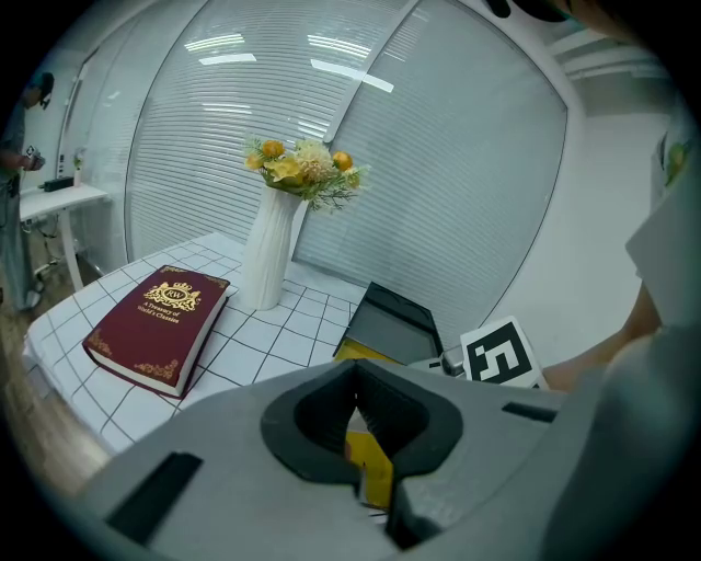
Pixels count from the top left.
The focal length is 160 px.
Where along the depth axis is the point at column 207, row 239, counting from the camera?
47.2 centimetres
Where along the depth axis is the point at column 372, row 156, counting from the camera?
48.7 centimetres
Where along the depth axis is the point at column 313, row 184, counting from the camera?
25.0 centimetres
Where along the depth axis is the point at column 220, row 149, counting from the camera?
42.7 centimetres
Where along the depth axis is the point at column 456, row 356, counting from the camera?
14.3 centimetres
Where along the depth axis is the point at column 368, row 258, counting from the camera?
63.3 centimetres
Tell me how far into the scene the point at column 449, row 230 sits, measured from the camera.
59.7 centimetres
